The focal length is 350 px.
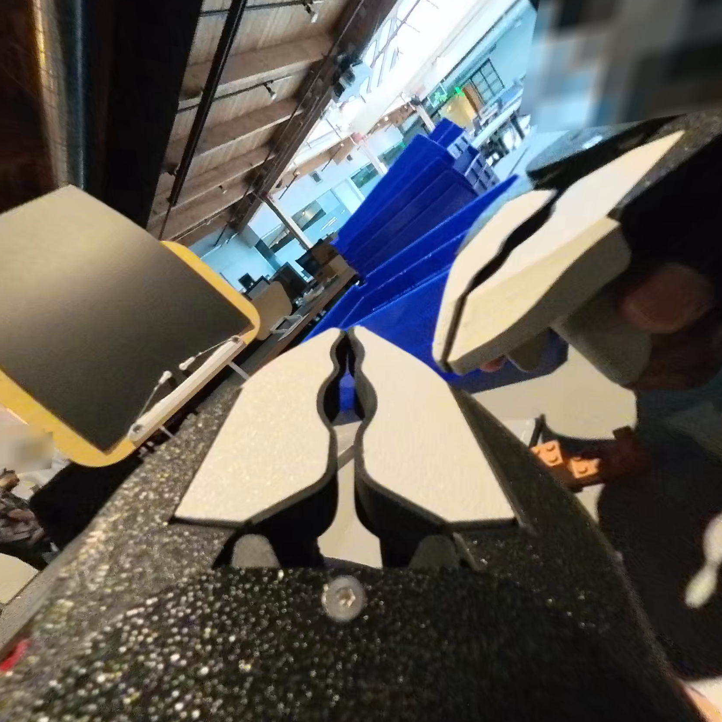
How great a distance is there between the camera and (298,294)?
125.09 inches

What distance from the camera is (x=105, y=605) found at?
1.99 inches

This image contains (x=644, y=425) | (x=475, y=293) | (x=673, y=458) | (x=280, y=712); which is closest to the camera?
(x=280, y=712)

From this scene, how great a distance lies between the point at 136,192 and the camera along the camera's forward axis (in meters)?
3.287

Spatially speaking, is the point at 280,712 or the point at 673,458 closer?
the point at 280,712

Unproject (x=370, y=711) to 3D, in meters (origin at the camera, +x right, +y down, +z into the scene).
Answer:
(0.001, 0.040, 0.040)

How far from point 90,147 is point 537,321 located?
161.78 inches

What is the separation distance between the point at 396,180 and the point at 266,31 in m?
5.500

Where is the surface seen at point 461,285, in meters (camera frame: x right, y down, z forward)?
(0.034, -0.025, 0.119)

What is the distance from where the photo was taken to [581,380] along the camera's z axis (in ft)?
0.789

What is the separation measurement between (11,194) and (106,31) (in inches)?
87.06

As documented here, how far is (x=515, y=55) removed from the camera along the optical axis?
4.926m

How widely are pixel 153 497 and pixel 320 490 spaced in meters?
0.032

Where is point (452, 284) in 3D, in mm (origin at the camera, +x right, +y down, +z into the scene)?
(32, -27, 125)

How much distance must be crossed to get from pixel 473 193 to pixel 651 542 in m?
0.590

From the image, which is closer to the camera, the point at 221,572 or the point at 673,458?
the point at 221,572

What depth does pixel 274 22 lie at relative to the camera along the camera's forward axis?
170.97 inches

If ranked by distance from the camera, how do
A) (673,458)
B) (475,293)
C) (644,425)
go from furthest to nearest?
(644,425)
(673,458)
(475,293)

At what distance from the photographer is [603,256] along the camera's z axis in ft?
0.313

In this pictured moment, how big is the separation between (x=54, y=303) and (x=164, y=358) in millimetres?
177

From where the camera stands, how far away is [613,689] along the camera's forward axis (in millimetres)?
42

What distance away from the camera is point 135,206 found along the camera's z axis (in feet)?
11.390

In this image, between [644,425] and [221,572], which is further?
[644,425]
